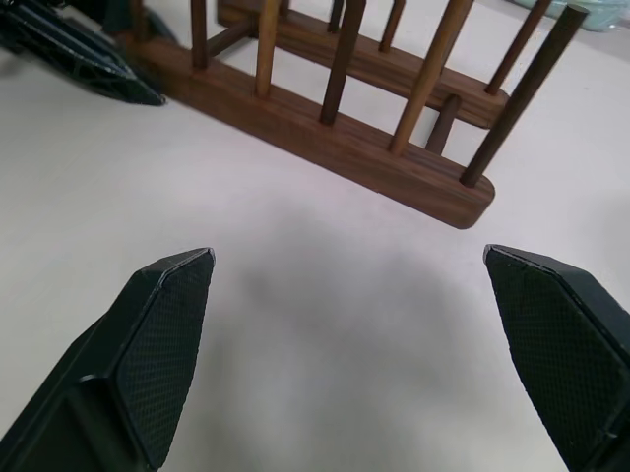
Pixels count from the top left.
What's the depth of the spot at (283,210) in this frame?
A) 0.18 meters
B) 0.12 meters
Answer: A
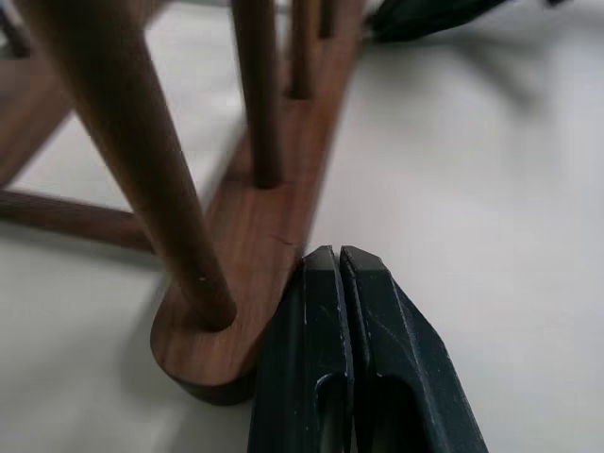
What's the depth of the spot at (28,127) in this frame?
A) 0.13 meters
B) 0.19 meters
Answer: A
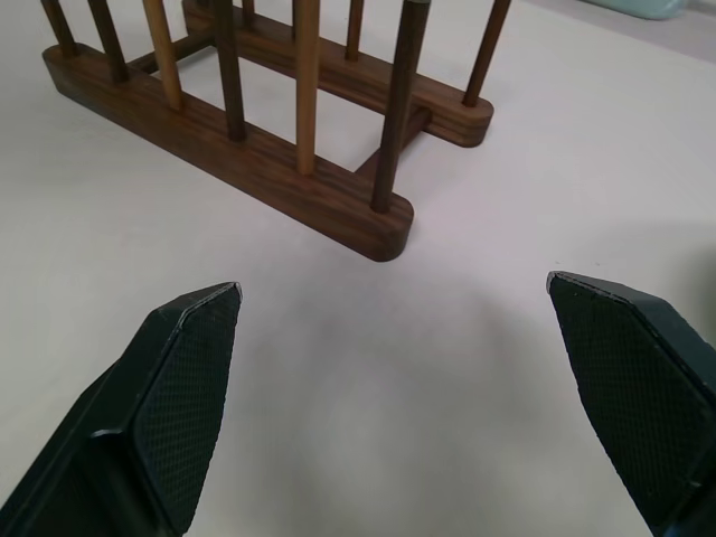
What's the depth of the spot at (421,175) in this frame?
A) 0.22 meters
B) 0.41 meters
C) 0.75 meters
Answer: A
